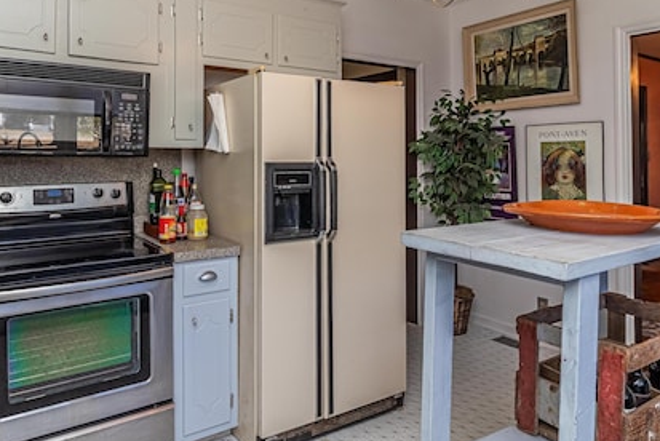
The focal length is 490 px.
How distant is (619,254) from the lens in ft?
3.83

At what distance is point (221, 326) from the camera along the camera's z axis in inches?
89.0

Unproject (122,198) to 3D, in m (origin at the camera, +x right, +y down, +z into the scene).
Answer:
(-1.04, -0.11, 2.36)

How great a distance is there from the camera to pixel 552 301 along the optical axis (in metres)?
3.62

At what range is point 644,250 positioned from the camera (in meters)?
1.25

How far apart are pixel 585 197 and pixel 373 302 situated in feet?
5.83

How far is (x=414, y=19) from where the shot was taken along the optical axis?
3778 millimetres

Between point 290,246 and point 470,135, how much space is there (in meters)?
1.74

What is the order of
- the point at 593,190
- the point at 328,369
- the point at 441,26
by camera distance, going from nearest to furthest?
the point at 328,369 → the point at 593,190 → the point at 441,26

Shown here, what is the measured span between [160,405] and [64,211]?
970 mm

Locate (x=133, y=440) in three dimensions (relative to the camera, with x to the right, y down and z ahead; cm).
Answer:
(-81, 89, 201)

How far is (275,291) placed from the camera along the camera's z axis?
221cm

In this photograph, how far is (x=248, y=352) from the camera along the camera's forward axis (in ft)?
7.44

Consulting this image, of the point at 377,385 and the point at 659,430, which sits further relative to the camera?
the point at 377,385

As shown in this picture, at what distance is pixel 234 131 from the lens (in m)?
2.26

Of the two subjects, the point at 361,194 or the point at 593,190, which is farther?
the point at 593,190

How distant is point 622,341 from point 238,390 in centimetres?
158

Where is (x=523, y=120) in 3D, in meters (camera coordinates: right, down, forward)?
(1.40, -0.74, 3.72)

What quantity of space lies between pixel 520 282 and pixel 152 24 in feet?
9.99

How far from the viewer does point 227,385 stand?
7.58 feet

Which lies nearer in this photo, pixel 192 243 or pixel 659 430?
pixel 659 430

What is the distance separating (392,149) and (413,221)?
1.58 m

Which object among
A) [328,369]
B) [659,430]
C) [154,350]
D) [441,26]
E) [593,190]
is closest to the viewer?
[659,430]
